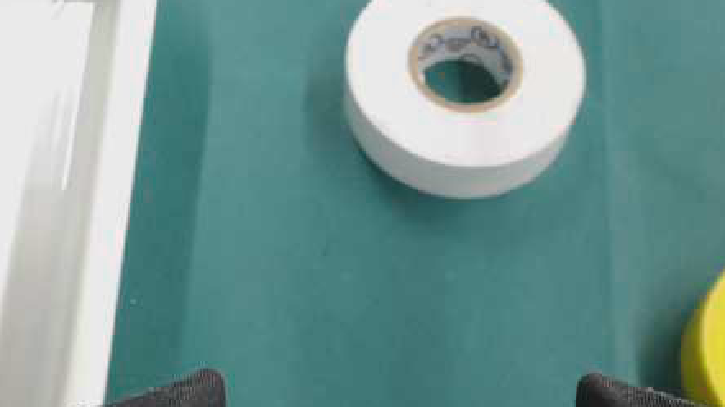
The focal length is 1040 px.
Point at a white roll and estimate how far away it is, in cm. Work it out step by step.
Pixel: (448, 148)
Opposite edges: (346, 83), (583, 83)
Size in pixels = 583 - 346 = 237 px
True size: about 7.4 cm
Distance = focal length * true size / size in pixels = 1040 * 7.4 / 237 = 32.5 cm
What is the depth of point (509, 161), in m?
0.315
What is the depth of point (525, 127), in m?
0.319
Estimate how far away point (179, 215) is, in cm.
31.9
